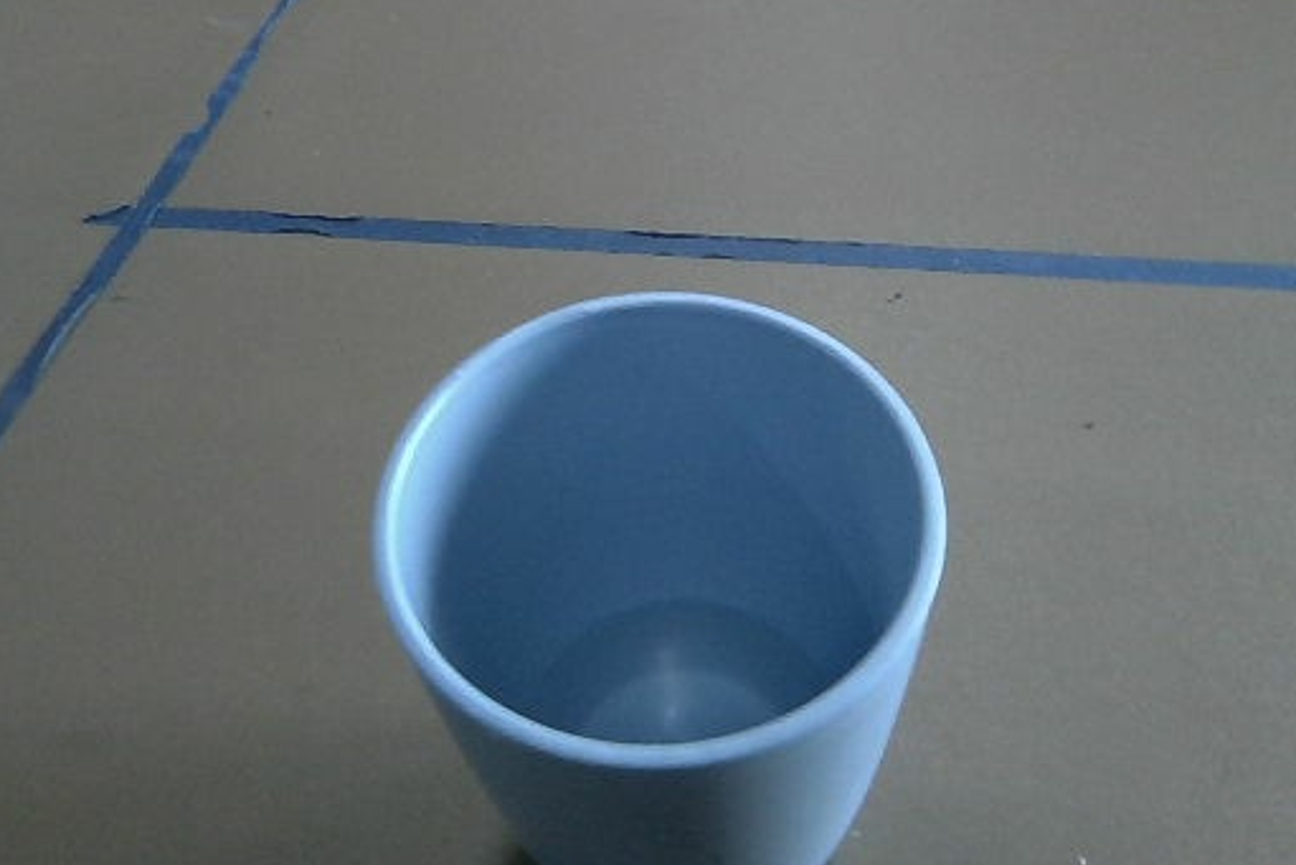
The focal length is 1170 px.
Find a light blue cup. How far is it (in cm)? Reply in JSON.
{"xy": [660, 513], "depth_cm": 22.1}
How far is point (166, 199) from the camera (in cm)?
38.7
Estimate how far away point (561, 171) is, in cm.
38.7
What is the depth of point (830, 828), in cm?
17.9
